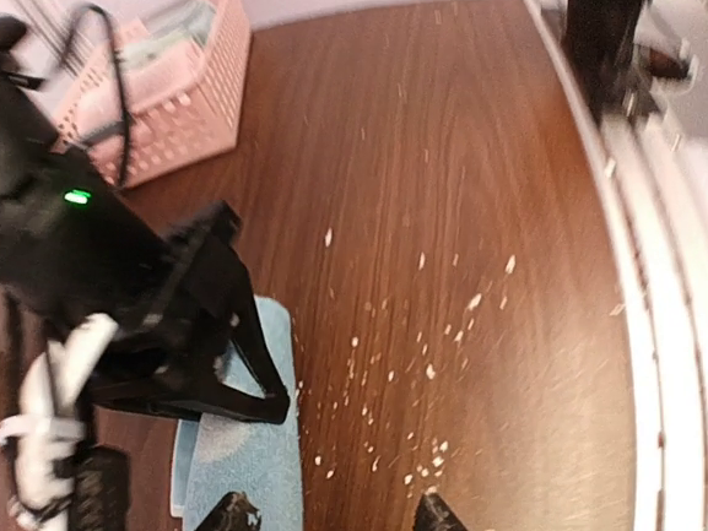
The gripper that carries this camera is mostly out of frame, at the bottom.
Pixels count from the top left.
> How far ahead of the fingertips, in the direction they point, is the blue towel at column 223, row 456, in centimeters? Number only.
6.5
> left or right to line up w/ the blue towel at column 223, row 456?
left
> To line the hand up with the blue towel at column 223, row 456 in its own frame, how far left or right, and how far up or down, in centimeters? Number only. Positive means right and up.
(-4.8, -4.8)
